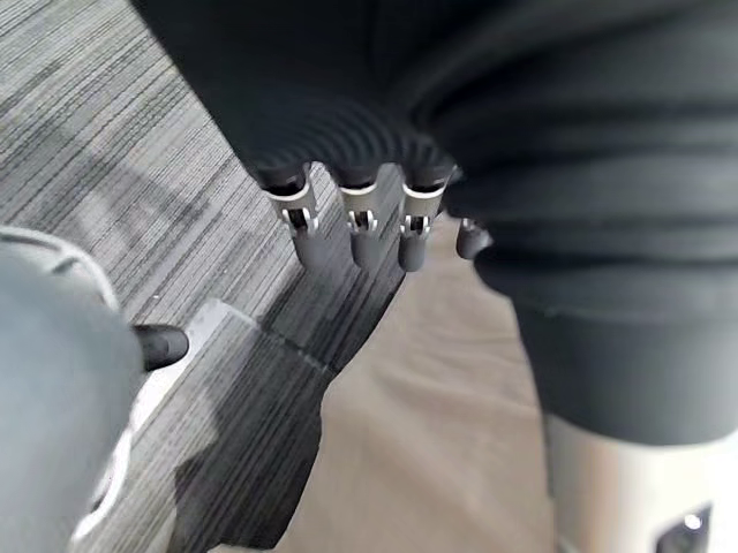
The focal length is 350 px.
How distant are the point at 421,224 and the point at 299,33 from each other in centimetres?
10.4

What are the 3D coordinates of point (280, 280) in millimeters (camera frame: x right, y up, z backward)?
(-171, 12, -610)

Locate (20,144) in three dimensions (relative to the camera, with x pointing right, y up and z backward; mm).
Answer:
(-516, 205, -496)

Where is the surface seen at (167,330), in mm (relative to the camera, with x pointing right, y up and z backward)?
(-296, -60, -491)

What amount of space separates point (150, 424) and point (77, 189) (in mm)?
366

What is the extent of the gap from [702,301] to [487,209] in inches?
1.30

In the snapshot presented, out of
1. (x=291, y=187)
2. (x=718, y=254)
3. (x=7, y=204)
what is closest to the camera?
(x=718, y=254)

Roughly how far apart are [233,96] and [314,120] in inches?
0.66

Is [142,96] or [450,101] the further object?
[142,96]

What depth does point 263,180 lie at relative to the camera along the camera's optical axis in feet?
0.380

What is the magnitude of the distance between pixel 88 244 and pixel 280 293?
28.6 cm

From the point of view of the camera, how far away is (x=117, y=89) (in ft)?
1.860

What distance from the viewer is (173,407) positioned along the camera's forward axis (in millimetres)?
520

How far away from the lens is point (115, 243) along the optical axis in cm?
53.3

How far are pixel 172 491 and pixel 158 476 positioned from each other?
3.0cm

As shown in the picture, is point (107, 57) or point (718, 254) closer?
point (718, 254)

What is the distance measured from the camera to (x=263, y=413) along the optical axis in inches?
22.18

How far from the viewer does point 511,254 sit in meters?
0.062

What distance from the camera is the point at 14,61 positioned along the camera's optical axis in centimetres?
50.9

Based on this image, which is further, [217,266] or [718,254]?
[217,266]

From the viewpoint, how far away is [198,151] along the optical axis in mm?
596

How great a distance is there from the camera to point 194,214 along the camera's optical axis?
57.8 centimetres

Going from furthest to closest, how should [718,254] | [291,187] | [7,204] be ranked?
[7,204]
[291,187]
[718,254]
